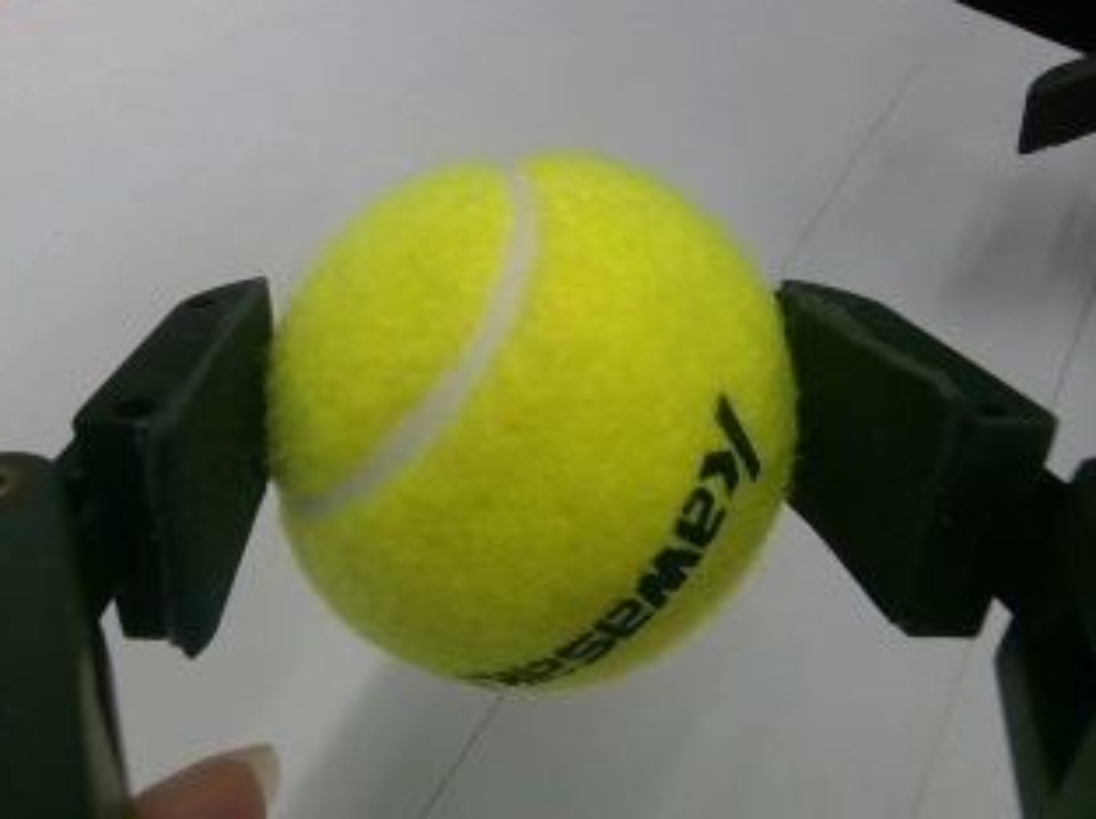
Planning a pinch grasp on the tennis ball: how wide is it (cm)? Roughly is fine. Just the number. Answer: 7
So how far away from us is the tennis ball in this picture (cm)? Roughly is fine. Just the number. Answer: 8
